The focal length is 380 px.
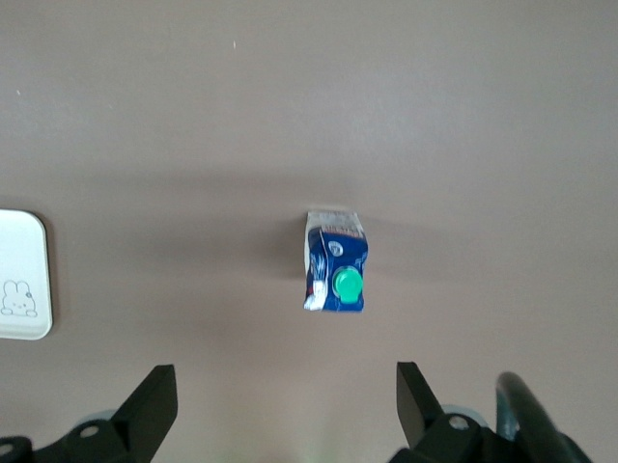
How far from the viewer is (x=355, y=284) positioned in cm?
40.2

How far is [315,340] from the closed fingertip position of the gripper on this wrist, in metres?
0.482

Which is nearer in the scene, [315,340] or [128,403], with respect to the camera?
[128,403]

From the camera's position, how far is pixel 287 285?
0.608m

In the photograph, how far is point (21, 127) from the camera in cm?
55.2

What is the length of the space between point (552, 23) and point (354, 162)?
32.8 cm

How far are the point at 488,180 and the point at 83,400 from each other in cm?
78.4

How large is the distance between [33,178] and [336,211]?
0.470 meters

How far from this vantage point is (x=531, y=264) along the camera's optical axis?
593 millimetres

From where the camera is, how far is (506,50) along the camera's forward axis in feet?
1.700

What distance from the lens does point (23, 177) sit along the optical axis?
56.9 cm

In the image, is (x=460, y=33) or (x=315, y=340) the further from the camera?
(x=315, y=340)

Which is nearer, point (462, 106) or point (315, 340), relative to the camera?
point (462, 106)

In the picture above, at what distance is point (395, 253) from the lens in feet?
1.943

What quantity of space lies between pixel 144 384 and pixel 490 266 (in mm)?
577

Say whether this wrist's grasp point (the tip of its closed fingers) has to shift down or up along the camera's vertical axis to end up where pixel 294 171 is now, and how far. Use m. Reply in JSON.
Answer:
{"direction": "up", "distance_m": 0.153}

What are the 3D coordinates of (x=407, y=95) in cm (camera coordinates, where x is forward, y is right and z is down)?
(53.5, 13.9, -19.7)

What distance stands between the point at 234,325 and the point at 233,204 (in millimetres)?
205

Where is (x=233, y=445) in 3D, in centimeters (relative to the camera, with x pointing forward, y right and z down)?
(68.5, -14.4, 39.2)

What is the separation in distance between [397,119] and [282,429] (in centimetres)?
56.9

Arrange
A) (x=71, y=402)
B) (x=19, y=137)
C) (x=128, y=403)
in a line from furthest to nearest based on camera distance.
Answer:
(x=71, y=402), (x=19, y=137), (x=128, y=403)

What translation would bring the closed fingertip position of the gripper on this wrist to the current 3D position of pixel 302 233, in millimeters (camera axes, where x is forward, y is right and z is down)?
(422, -3, -58)

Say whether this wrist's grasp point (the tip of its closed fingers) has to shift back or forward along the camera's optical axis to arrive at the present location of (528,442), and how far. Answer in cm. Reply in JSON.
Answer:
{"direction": "back", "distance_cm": 6.8}

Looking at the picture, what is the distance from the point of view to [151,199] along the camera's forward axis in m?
0.575

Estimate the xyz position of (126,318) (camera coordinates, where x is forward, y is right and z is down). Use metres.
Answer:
(0.625, -0.312, 0.145)

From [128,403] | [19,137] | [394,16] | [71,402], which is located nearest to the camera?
[128,403]

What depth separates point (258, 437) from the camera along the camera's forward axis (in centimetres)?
68.0
